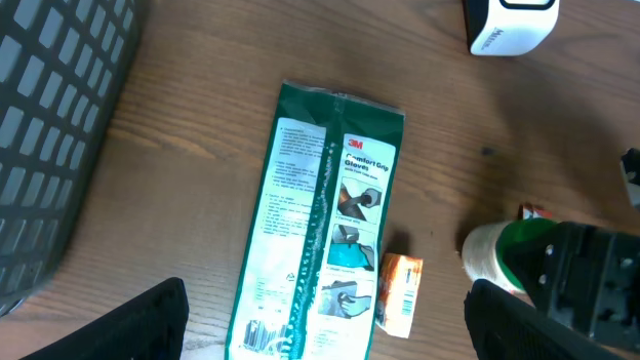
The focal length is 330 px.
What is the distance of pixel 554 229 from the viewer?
0.751 ft

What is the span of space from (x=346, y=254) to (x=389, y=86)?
21.3 centimetres

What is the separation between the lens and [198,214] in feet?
1.170

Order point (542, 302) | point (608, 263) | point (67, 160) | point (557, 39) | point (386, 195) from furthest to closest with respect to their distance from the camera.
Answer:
point (557, 39) > point (386, 195) > point (67, 160) > point (542, 302) > point (608, 263)

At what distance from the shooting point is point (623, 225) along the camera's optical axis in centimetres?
41.3

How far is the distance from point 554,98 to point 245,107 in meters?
0.398

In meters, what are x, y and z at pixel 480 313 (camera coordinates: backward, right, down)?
(-0.087, 0.042, 0.035)

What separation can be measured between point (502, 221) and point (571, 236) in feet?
0.639

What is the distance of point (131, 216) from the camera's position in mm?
349

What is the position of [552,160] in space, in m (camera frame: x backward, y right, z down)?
(-0.417, 0.296, -0.025)

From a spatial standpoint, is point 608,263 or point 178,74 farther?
point 178,74

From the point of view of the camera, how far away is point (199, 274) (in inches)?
13.69

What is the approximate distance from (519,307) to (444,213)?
332 millimetres

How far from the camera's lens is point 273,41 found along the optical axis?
0.398 metres

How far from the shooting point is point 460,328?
0.369 metres

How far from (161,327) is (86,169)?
1.014 ft

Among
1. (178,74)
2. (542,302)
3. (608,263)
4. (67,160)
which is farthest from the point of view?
(178,74)

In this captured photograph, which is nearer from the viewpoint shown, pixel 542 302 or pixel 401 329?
pixel 542 302

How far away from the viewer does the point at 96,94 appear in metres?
0.304

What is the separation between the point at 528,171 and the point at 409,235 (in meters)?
0.177

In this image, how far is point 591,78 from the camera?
1.456 feet

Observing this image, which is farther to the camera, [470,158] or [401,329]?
[470,158]

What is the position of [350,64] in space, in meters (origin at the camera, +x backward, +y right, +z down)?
(-0.405, 0.037, -0.141)
